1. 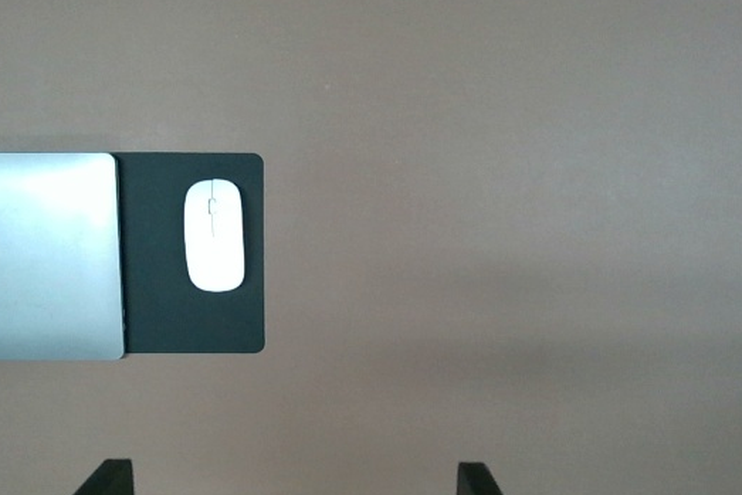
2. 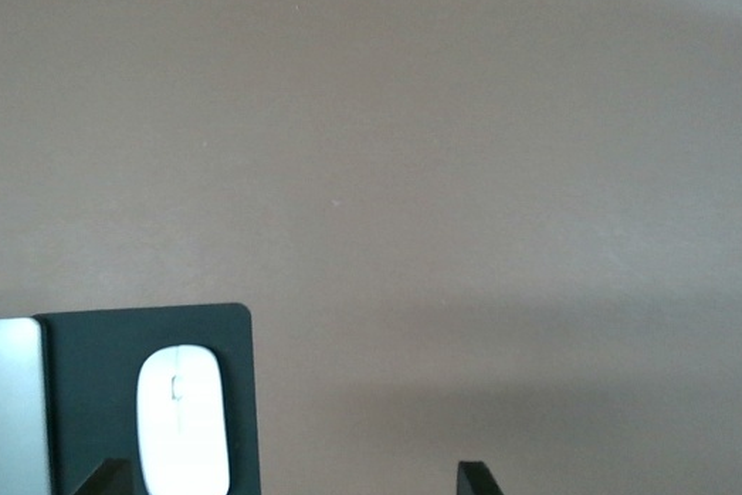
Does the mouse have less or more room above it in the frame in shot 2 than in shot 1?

more

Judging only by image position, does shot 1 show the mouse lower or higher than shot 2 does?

higher

